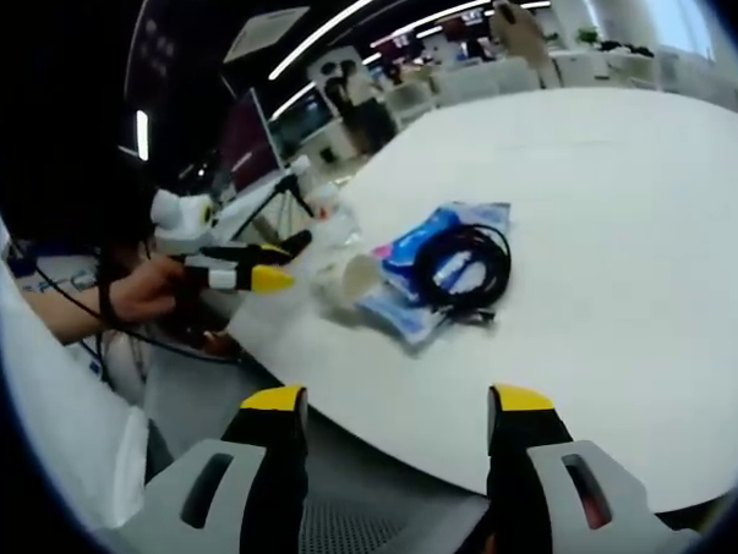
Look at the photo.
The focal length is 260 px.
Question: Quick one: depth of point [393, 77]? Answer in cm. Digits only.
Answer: 234.8

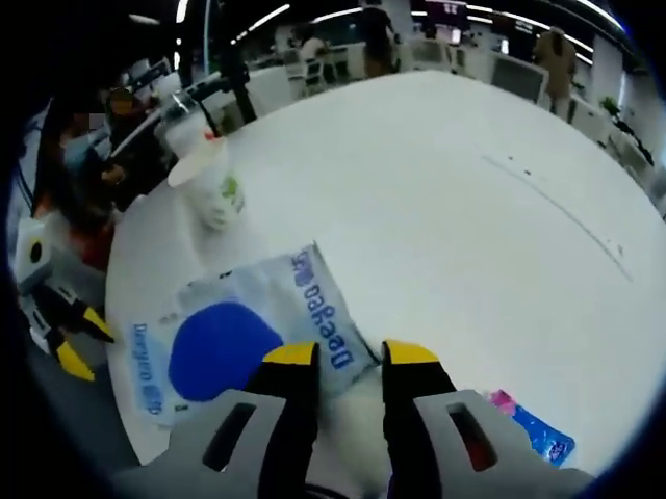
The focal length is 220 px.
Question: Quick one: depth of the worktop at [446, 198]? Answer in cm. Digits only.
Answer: 19.5

